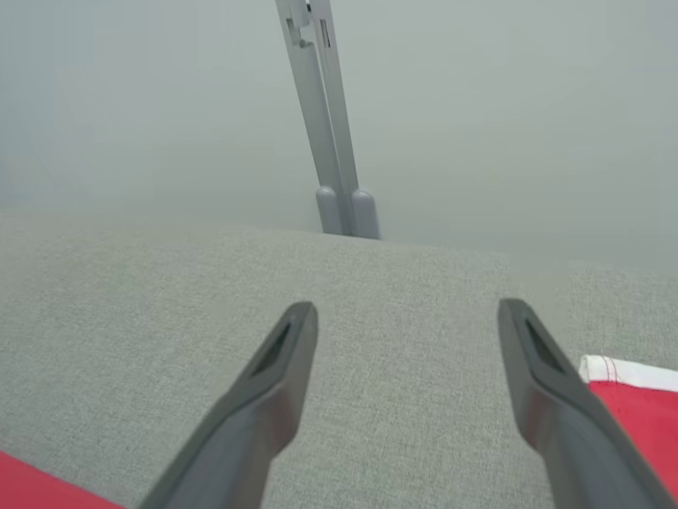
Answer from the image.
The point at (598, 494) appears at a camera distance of six centimetres.
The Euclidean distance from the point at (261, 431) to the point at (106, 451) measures thirty-one centimetres.
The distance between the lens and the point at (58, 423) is thirty-five centimetres.
